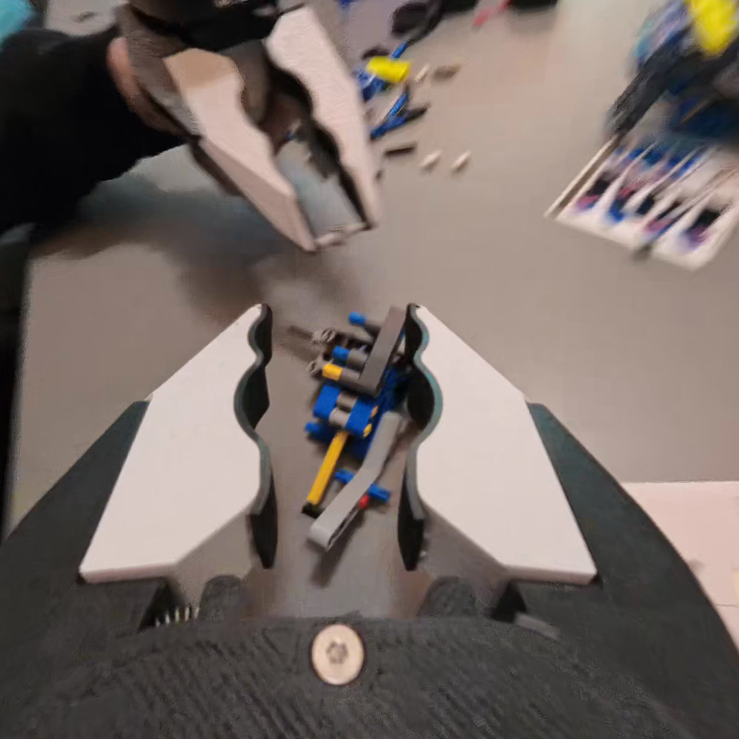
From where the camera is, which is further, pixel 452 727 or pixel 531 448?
pixel 531 448

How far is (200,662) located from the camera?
0.162 ft

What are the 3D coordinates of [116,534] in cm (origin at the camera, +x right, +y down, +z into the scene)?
(-3.8, 2.5, 6.5)

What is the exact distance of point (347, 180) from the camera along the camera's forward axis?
18.6 cm

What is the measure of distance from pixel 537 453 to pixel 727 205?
0.786 ft

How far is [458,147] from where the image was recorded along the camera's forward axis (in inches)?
11.68

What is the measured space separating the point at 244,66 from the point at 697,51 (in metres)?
0.217

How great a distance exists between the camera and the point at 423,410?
0.108m

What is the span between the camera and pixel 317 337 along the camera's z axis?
204 millimetres

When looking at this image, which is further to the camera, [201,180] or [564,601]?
[201,180]

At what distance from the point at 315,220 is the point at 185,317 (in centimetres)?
10.4

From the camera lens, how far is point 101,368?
24.5 centimetres

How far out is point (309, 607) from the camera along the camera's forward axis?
0.172 meters

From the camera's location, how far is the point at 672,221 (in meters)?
0.239

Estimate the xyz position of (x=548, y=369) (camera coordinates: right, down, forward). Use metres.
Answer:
(0.081, -0.001, 0.208)

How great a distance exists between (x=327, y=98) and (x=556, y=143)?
0.563ft

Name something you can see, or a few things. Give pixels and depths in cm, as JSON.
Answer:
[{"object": "partly built model", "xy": [732, 51], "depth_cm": 22.2}]
